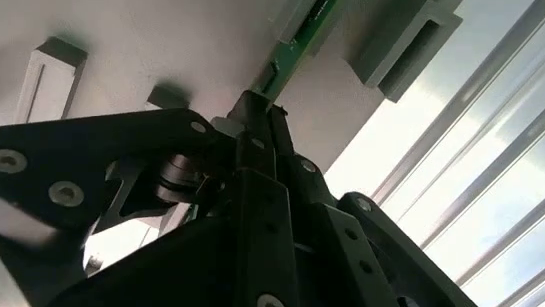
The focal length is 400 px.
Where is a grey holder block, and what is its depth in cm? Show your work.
Location: (415, 27)
Opposite edges: (372, 86), (433, 1)
Span in pixels = √((433 - 372)² + (86 - 1)²) = 105 px
True span ≈ 3.4 cm
Depth = focal length × true span / span in pixels = 400 × 3.4 / 105 = 13.0 cm
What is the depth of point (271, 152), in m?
0.124
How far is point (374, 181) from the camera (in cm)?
20.0
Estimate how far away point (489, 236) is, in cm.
21.6
